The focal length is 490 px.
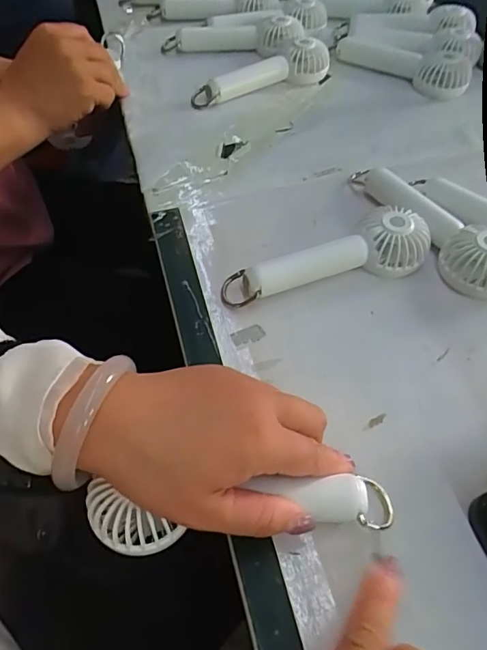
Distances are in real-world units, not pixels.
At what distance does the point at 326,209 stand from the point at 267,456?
0.849ft

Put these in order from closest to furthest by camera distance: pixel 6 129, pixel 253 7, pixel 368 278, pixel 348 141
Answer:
pixel 368 278, pixel 6 129, pixel 348 141, pixel 253 7

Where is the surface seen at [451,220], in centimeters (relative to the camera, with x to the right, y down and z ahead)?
(16.1, -8.1, 38.3)

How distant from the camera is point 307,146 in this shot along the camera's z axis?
18.68 inches

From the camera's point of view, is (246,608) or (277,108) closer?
(246,608)

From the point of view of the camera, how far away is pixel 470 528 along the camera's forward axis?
276mm

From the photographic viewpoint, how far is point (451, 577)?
264 millimetres

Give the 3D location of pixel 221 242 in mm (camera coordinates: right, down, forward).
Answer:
(-18, -67, 400)

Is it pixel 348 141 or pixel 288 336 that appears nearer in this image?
pixel 288 336

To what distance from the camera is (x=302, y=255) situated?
14.46 inches

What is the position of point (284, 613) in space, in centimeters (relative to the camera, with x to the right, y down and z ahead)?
(2.1, 14.6, 25.1)

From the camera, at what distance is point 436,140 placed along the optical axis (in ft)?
1.59

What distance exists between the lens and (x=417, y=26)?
588 millimetres

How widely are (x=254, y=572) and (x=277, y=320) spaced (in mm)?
166

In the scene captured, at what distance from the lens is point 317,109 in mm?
514

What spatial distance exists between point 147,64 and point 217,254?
31.1 cm

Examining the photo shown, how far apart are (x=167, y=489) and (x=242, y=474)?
0.04 metres

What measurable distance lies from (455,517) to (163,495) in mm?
170

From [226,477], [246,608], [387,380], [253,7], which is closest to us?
[226,477]

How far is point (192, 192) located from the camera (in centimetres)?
43.6

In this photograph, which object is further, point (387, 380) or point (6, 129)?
point (6, 129)

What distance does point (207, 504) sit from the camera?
22.8 centimetres

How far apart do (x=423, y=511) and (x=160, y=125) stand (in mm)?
413
